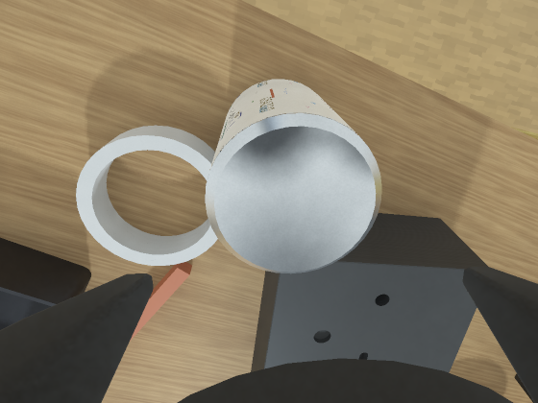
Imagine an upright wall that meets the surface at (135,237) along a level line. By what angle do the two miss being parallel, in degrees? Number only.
0

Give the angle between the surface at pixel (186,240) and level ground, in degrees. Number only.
90

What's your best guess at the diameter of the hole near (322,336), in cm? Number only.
1.1

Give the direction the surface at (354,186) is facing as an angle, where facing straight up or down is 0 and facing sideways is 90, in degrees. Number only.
0

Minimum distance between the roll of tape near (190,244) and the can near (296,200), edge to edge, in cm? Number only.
0.8

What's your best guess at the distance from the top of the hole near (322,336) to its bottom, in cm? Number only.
0.3

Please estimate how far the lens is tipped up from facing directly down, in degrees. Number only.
27

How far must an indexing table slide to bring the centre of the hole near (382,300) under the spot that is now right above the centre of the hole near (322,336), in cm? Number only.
4.6

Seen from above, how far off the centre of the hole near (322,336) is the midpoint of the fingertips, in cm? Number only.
11.6

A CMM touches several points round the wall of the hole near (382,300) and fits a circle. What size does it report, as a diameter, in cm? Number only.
0.9

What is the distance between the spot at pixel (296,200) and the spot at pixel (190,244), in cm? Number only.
13.3

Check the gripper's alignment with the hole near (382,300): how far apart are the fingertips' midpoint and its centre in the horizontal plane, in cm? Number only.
10.6

